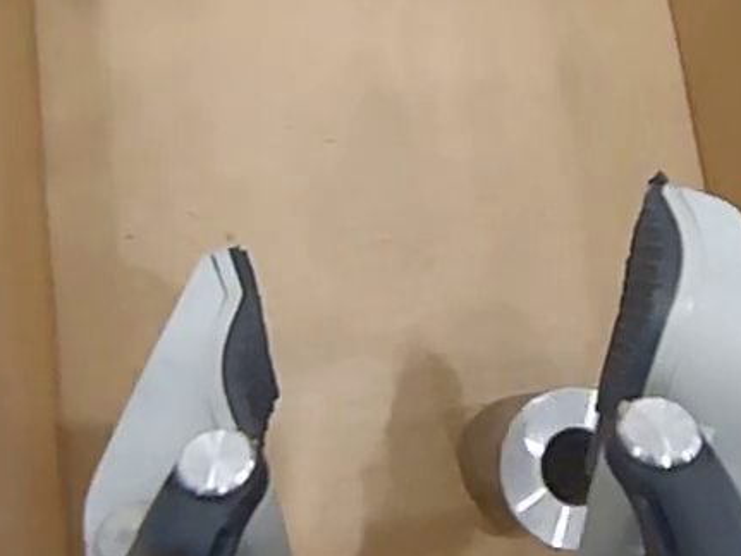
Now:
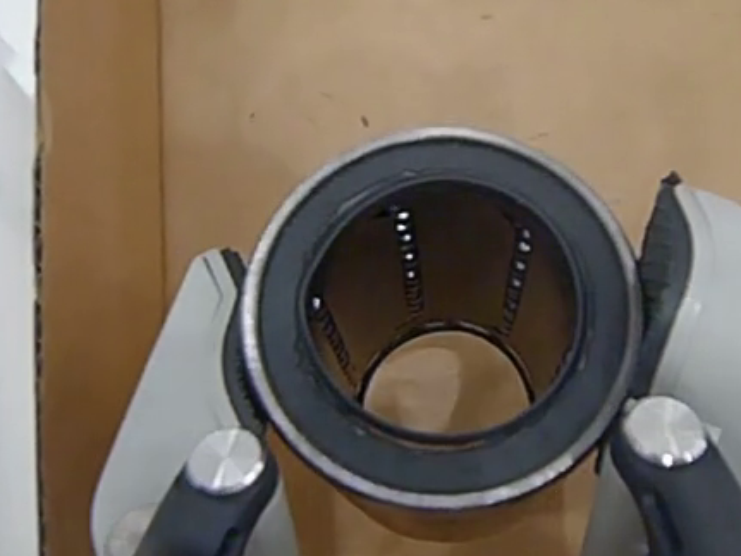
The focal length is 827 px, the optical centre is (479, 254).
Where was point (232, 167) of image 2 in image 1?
[117, 285]
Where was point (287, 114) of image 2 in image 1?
[160, 234]
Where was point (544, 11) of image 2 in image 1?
[380, 133]
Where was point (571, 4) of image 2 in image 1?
[403, 126]
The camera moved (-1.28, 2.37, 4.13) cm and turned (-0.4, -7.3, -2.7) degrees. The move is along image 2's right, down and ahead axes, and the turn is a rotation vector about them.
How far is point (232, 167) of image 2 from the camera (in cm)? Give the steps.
In image 1: (117, 285)
Lens distortion: small
With the camera's turn undone = (117, 285) rotated by (0.4, 7.3, 2.7) degrees = (236, 264)
Shift in y = 264 − 167 = 97 px
Pixels from centre = 264 − 254 = 10 px
Depth = (focal length × move down − pixels from centre × move ahead) / shift = (827 × 2.37 − 10 × 4.13) / 97 = (1959.99 − 41.3) / 97 = 1918.69 / 97 = 19.8 cm
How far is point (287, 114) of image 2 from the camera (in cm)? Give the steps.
In image 1: (160, 234)
Lens distortion: small
With the camera's turn undone = (160, 234) rotated by (0.4, 7.3, 2.7) degrees = (277, 217)
Shift in y = 217 − 114 = 103 px
Pixels from centre = 217 − 254 = -37 px
Depth = (focal length × move down − pixels from centre × move ahead) / shift = (827 × 2.37 − (-37) × 4.13) / 103 = (1959.99 − (-152.81)) / 103 = 2112.8 / 103 = 20.5 cm
